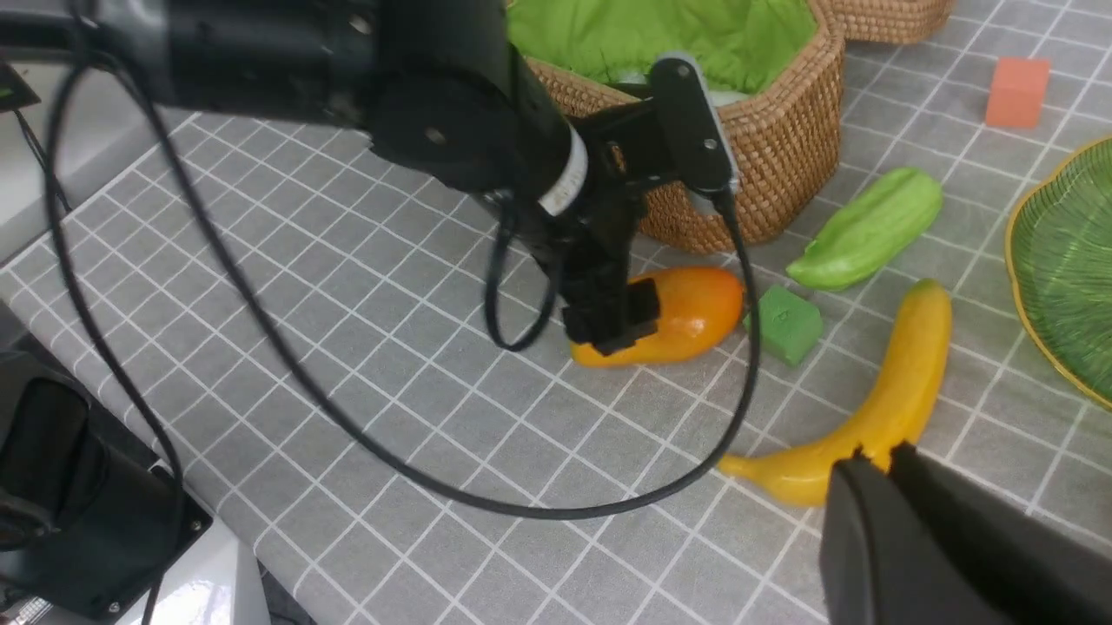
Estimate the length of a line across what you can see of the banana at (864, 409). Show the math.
Actual size ≈ 15.2 cm
Opposite edges: (769, 495), (951, 332)
Size in pixels = sqrt((951 - 769)^2 + (495 - 332)^2) = 244 px
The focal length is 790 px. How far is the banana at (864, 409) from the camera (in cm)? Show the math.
Depth = focal length * actual size / size in pixels = 790 * 15.2 / 244 = 49.2 cm
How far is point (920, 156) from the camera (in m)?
0.609
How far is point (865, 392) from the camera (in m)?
0.504
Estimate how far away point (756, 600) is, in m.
0.448
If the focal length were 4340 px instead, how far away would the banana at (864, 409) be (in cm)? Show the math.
Depth = focal length * actual size / size in pixels = 4340 * 15.2 / 244 = 270.4 cm
